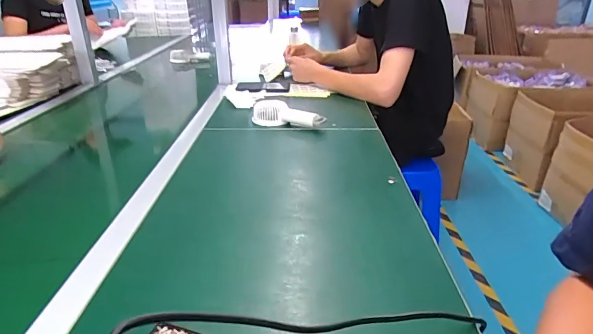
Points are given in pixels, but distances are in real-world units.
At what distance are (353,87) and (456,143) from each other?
95.6 cm

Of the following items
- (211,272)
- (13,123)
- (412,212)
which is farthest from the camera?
(13,123)

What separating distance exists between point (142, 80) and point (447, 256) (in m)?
1.433

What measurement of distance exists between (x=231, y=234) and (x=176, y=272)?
87 mm

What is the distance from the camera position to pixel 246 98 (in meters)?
1.078

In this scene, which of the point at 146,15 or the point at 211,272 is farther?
the point at 146,15

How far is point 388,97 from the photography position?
101.1cm

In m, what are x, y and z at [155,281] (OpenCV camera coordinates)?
(-0.157, 0.128, 0.437)

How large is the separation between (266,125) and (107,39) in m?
1.098

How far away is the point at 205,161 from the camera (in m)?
0.713

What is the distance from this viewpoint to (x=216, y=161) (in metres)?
0.710

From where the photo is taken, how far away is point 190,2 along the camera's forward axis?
6.216 feet

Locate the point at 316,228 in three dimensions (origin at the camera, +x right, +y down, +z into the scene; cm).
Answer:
(2.8, 8.4, 53.6)

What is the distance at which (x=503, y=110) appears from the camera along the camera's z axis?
232.6 centimetres

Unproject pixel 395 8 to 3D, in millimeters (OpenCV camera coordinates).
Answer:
(245, -391, 971)

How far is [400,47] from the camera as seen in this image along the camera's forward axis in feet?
3.346

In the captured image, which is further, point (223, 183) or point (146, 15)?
point (146, 15)

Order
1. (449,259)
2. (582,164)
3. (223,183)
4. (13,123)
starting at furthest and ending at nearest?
(582,164) > (449,259) > (13,123) > (223,183)

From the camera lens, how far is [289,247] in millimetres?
493

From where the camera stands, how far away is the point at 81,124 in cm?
111.9

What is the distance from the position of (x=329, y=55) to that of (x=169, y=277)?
1.042 m

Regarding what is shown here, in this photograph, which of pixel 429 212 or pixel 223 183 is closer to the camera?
pixel 223 183

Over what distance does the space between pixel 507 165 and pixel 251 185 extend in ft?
6.078
